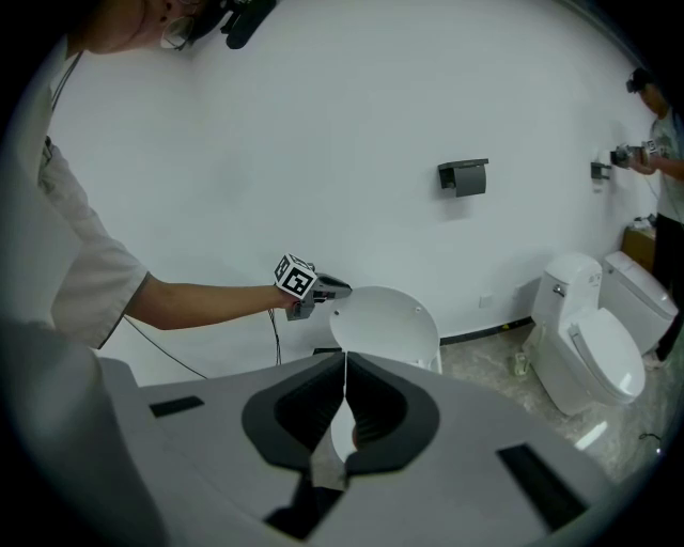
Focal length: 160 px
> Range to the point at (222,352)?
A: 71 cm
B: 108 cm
B: 108 cm
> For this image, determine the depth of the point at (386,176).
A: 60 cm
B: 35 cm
A: 60 cm
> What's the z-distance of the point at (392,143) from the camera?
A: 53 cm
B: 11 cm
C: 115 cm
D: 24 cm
A: 53 cm
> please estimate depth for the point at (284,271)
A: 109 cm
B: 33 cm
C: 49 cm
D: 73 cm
B: 33 cm
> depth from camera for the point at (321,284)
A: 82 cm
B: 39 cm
B: 39 cm
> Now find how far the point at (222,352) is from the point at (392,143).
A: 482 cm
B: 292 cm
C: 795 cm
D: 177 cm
D: 177 cm
